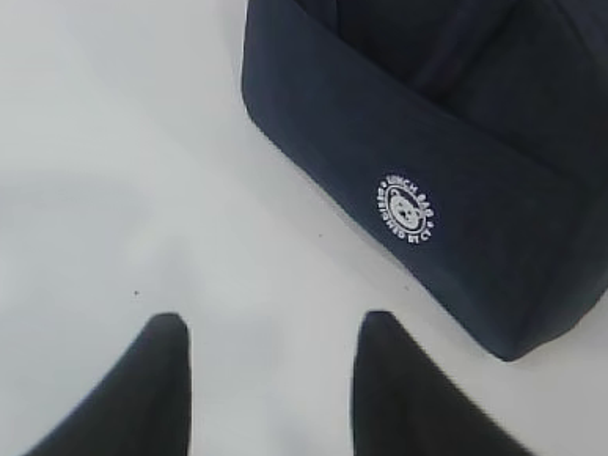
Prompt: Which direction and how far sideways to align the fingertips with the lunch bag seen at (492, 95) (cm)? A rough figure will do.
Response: right: 9 cm

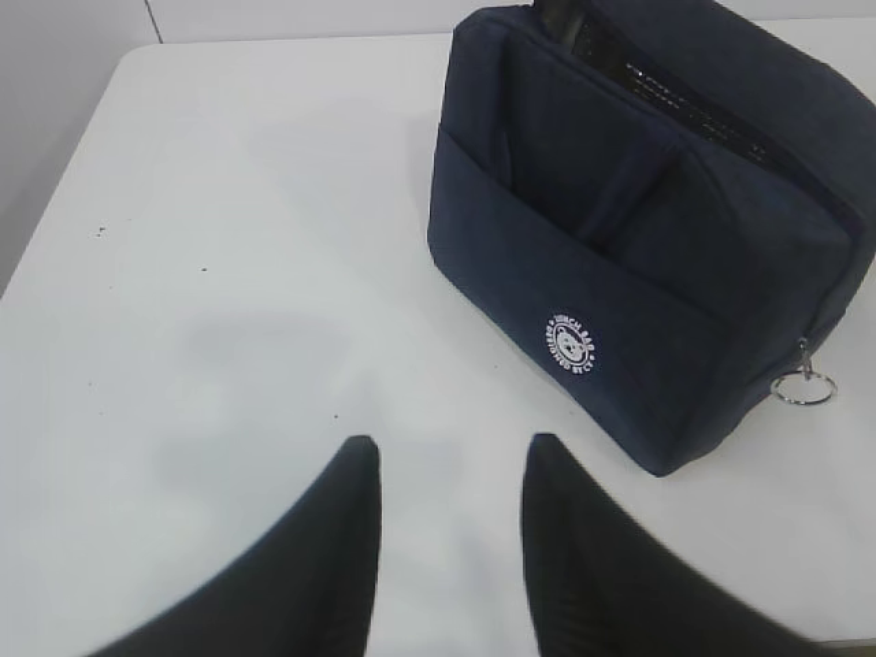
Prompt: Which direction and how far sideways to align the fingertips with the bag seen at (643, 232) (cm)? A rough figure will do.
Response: right: 9 cm

